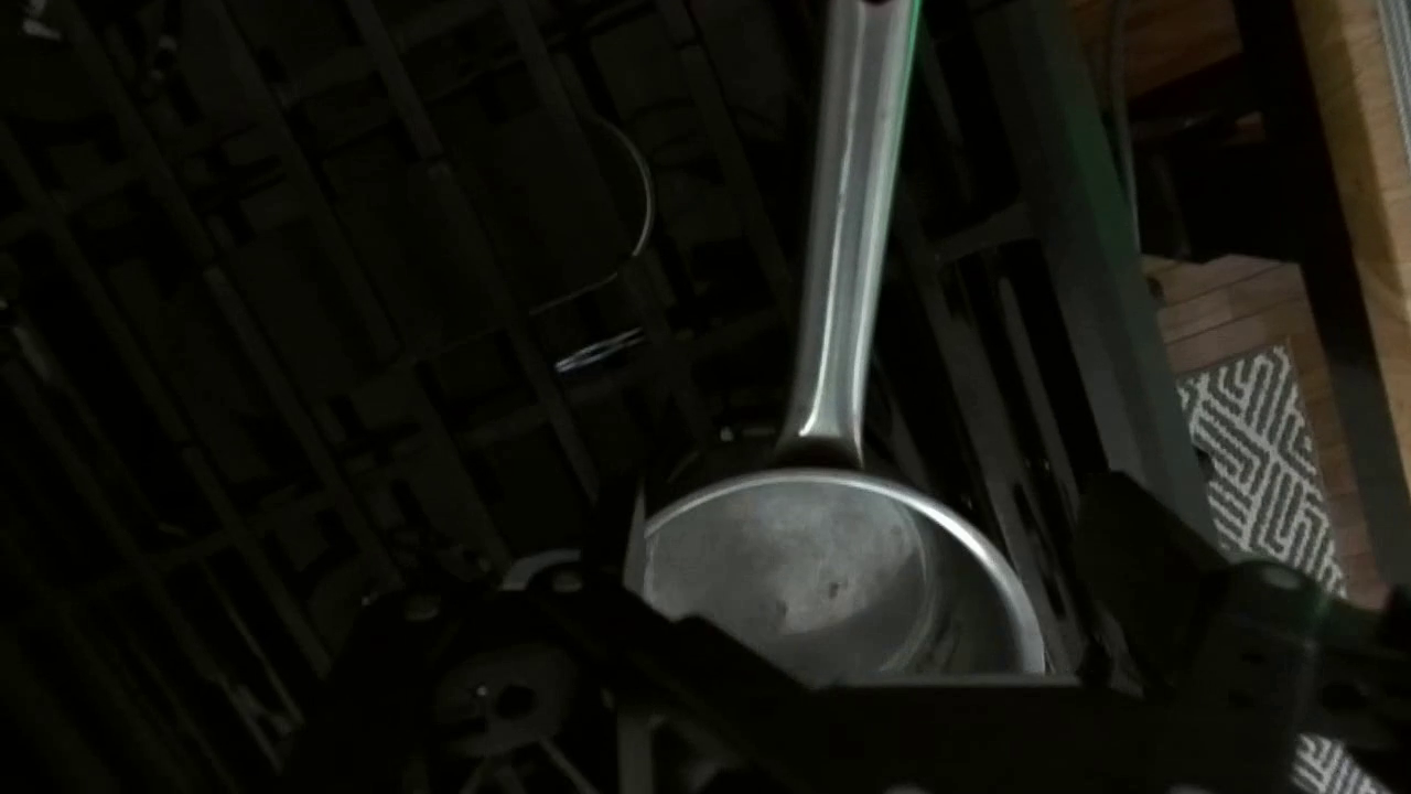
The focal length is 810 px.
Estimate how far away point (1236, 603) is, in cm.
10.7
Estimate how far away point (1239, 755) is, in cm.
7.4
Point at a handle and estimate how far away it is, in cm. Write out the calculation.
Location: (869, 45)
Endpoints: (809, 224), (886, 233)
Size in pixels = sqrt((886 - 809)^2 + (233 - 224)^2) = 78 px
Actual size: about 2.1 cm
Depth = focal length * actual size / size in pixels = 810 * 2.1 / 78 = 21.8 cm
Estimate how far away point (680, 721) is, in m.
0.09
